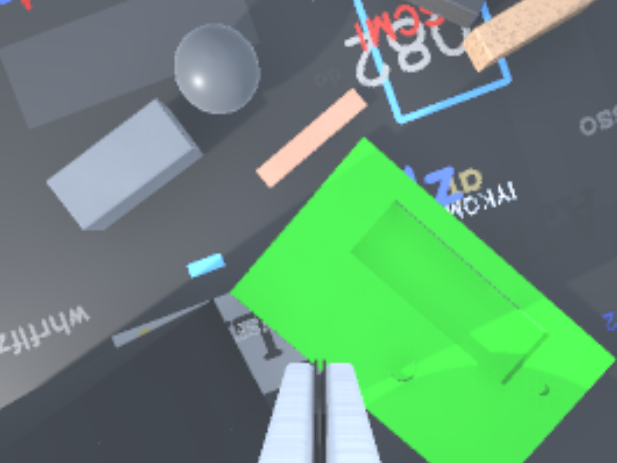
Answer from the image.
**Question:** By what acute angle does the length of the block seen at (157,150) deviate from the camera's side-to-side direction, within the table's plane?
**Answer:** 37 deg.

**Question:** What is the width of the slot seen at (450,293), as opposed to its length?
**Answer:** 3.8 centimetres.

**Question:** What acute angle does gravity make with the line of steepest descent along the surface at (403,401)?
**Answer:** 90 deg.

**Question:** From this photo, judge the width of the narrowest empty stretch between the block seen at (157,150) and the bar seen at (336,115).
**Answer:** 3.1 centimetres.

